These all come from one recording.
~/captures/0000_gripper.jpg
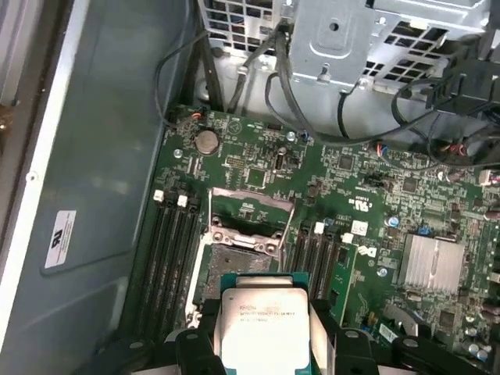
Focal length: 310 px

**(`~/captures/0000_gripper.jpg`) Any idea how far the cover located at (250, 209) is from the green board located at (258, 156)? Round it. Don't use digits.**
Five centimetres.

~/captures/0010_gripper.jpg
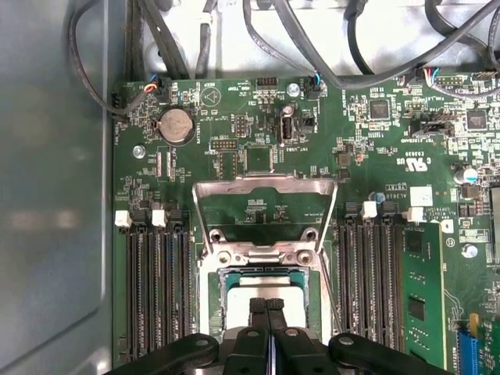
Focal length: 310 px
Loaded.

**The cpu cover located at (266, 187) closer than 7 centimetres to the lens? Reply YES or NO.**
NO.

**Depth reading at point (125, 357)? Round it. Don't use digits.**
Eighteen centimetres.

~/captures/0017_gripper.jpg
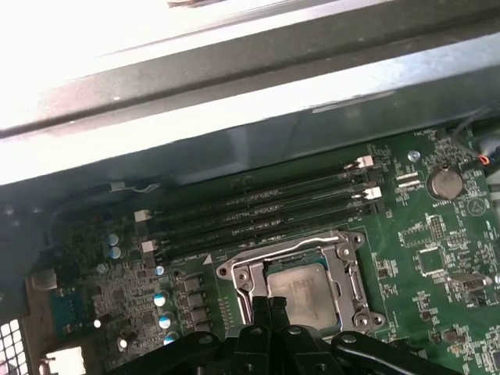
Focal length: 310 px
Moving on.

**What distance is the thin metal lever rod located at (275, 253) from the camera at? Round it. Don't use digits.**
Twenty-one centimetres.

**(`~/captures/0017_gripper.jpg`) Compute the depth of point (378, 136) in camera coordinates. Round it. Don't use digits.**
Twenty centimetres.

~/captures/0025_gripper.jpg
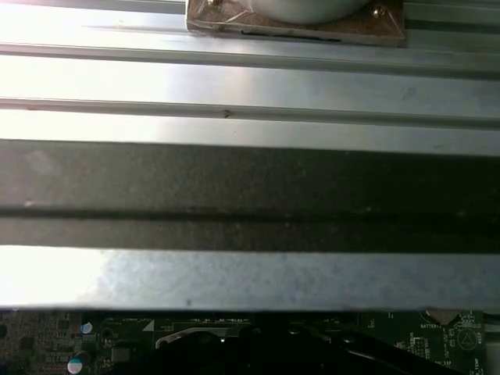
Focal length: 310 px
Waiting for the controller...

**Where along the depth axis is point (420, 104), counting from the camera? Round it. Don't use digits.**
Twenty-two centimetres.

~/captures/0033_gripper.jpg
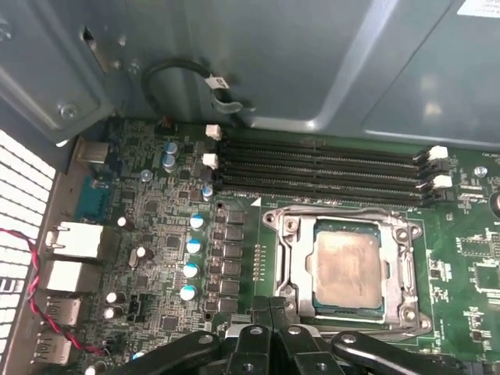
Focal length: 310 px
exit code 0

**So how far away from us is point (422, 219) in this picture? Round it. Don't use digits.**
Twenty centimetres.

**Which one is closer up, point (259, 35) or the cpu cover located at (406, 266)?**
Point (259, 35).

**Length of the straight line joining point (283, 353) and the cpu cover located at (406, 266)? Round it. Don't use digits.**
Twelve centimetres.

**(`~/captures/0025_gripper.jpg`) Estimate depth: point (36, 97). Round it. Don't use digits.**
Twenty-one centimetres.

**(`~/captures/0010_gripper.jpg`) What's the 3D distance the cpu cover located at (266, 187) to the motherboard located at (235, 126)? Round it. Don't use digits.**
Four centimetres.

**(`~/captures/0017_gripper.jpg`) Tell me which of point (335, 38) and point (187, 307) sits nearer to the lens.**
Point (335, 38).

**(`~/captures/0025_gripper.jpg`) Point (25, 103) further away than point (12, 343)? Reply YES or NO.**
YES.

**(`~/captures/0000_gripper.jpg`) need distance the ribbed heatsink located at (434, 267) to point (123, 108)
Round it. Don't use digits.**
Twenty-seven centimetres.

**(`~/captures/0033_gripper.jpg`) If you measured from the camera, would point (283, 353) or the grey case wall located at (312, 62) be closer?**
Point (283, 353).

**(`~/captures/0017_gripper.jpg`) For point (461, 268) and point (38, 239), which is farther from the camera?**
Point (461, 268).

